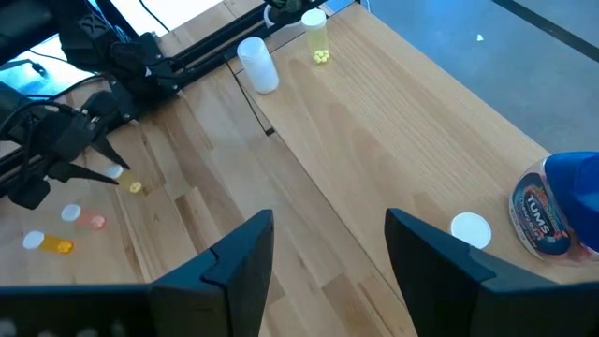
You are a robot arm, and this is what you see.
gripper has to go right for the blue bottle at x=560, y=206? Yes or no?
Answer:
Yes
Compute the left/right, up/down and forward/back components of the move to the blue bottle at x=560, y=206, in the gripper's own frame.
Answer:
Right by 6.2 inches, down by 1.5 inches, forward by 3.2 inches
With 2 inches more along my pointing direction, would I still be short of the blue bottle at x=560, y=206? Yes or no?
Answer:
Yes
